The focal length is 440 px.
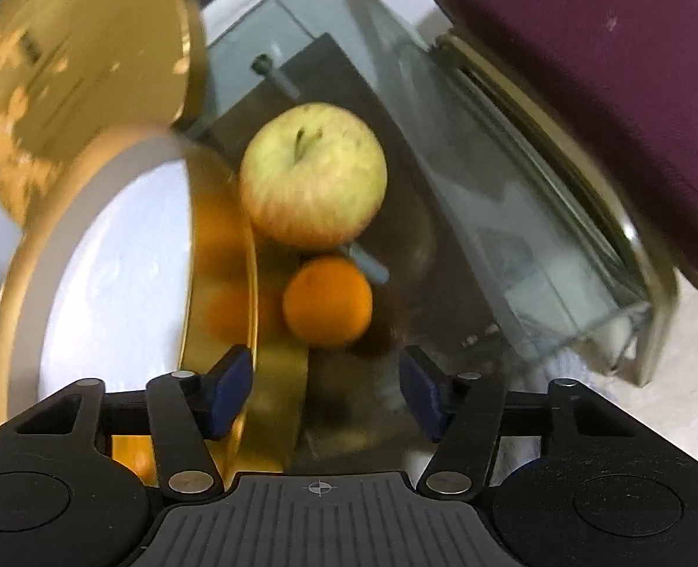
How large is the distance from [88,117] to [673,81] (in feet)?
1.598

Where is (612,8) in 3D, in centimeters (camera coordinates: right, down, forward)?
(17.2, -17.1, 20.0)

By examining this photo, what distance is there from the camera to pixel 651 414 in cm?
48.4

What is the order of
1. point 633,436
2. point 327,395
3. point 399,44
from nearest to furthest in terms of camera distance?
point 633,436, point 327,395, point 399,44

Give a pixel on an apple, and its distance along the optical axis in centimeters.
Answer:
(312, 175), 20.0 centimeters

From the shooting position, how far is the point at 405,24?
34.6 cm

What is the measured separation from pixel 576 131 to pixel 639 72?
0.188ft

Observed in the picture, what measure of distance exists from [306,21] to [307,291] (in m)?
0.362

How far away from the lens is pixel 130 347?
0.305m

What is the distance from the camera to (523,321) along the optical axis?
217 mm

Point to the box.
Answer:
[222, 263]

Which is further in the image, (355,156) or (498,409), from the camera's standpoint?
(355,156)

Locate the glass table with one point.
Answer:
(460, 164)

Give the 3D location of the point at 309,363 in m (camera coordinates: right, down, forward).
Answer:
(-0.022, 0.045, 0.241)

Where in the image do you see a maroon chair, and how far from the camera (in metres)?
(636, 62), 0.186 metres

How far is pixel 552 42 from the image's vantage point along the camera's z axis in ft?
0.723

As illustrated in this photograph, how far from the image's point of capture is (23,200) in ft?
1.344

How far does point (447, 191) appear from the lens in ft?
0.900

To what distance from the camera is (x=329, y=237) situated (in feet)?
0.703

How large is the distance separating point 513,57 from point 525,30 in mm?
26

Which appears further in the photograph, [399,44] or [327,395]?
[399,44]
